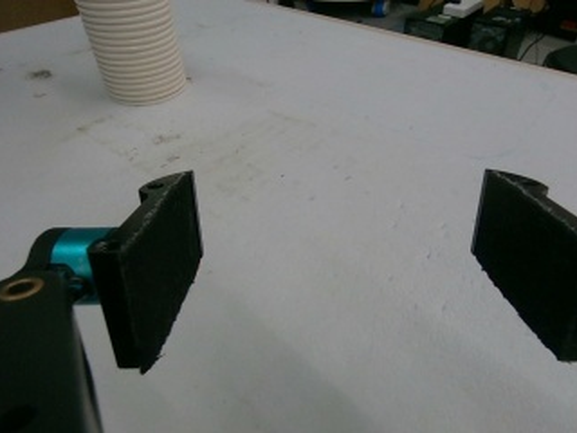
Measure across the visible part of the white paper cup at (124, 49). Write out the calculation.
Real size ~ 6.7 cm
Edge pixels: (96, 56), (175, 38)
Size in the image = sqrt((175 - 96)**2 + (56 - 38)**2) = 81 px
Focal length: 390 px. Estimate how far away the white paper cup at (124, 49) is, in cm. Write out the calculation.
Depth = focal length * real size / size in the image = 390 * 6.7 / 81 = 32.3 cm
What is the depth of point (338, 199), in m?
0.248
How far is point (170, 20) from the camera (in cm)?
33.4
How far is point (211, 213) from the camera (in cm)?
23.9
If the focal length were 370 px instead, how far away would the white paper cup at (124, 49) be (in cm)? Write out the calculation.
Depth = focal length * real size / size in the image = 370 * 6.7 / 81 = 30.6 cm
